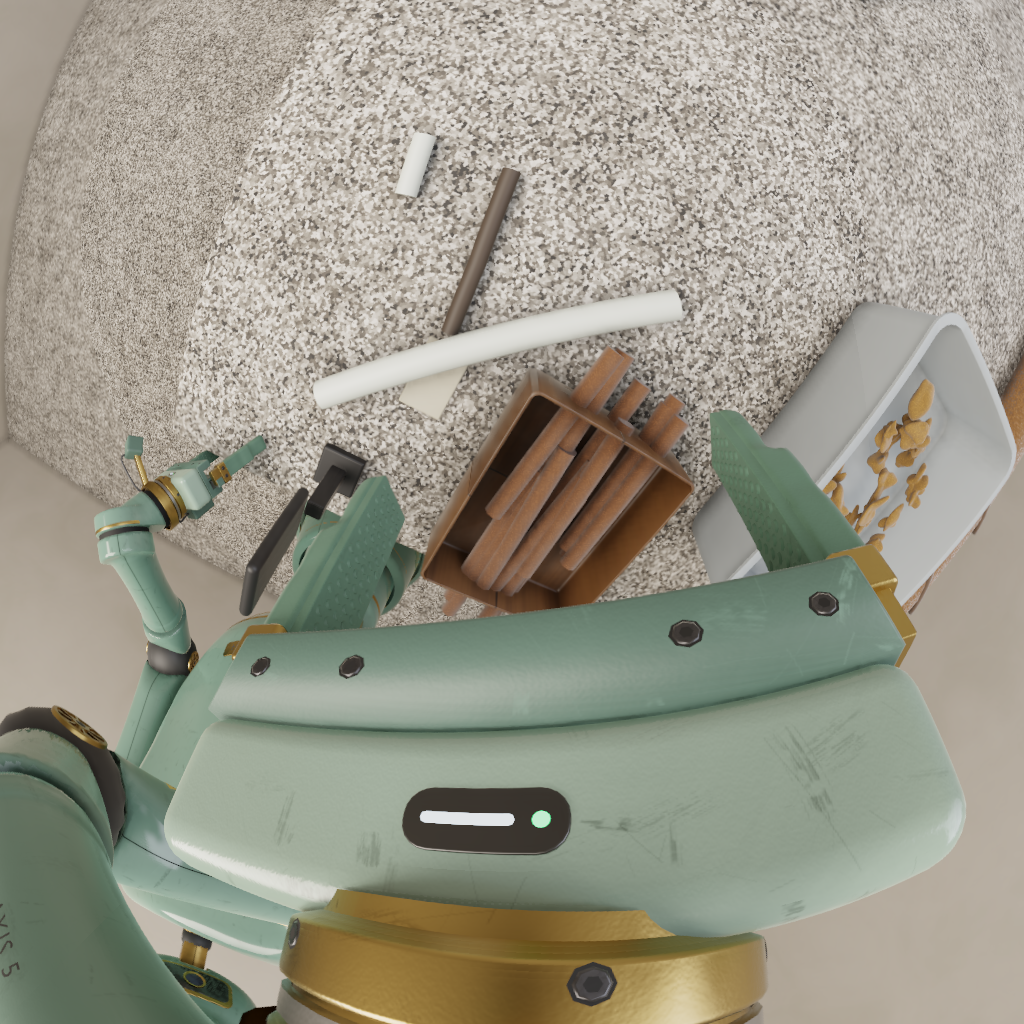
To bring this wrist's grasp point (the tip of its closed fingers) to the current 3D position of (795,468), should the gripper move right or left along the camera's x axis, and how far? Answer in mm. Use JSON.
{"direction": "right", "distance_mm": 59}

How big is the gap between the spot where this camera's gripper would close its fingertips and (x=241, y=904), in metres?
0.32

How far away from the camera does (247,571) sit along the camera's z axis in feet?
1.14

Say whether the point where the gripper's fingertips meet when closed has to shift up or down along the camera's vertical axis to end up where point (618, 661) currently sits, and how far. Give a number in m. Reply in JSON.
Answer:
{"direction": "down", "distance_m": 0.034}

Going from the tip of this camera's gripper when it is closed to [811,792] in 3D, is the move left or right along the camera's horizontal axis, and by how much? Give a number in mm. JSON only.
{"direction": "right", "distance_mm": 19}

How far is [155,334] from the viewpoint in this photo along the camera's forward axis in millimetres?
1151

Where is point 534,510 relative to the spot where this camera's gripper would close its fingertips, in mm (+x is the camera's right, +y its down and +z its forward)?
(15, 13, 387)

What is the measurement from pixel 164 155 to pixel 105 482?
1378 millimetres

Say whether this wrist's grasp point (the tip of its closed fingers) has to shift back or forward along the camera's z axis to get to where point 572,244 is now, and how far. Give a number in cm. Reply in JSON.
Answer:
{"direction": "forward", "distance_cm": 27.9}

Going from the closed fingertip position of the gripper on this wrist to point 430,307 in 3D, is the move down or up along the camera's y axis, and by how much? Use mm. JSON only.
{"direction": "up", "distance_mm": 213}

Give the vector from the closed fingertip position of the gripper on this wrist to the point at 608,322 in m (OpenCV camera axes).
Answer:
(0.089, -0.183, 0.292)

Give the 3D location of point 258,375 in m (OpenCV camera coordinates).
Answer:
(-0.323, -0.174, 0.504)

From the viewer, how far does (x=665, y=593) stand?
6.4cm

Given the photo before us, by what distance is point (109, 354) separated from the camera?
1165 mm

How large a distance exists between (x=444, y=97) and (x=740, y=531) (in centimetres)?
59.9

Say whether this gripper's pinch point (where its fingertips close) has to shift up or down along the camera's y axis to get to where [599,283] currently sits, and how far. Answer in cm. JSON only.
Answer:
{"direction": "up", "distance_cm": 23.6}

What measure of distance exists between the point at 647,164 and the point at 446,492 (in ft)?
1.55

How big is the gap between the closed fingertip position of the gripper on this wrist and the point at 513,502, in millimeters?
397

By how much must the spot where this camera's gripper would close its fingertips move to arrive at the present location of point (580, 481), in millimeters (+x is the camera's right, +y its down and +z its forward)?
(67, -20, 371)

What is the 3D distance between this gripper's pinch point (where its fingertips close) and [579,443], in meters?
0.42
